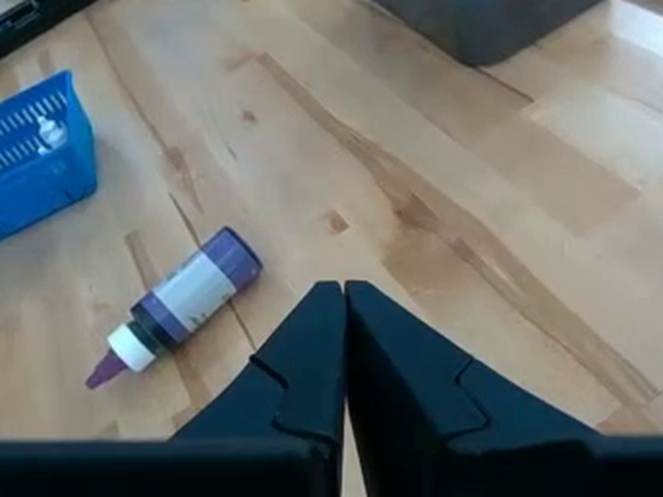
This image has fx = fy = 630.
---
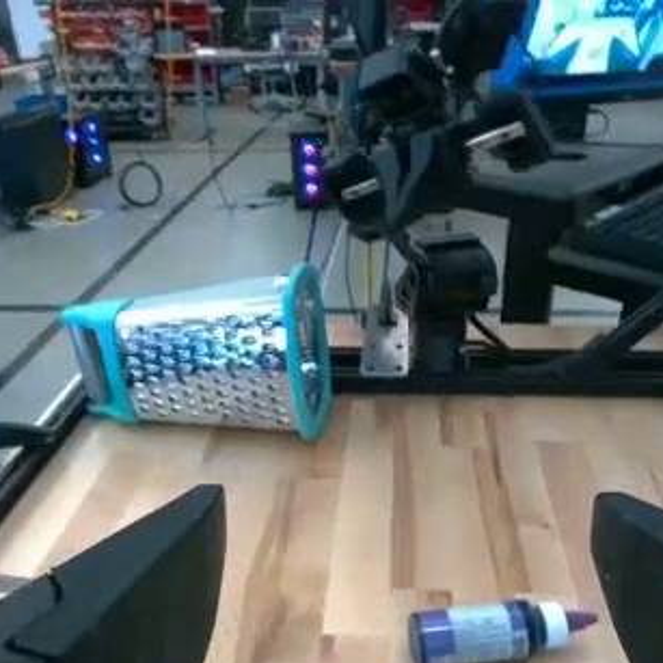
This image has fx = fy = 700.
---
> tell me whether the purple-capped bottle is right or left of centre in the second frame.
right
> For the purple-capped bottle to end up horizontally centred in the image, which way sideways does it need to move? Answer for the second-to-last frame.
right
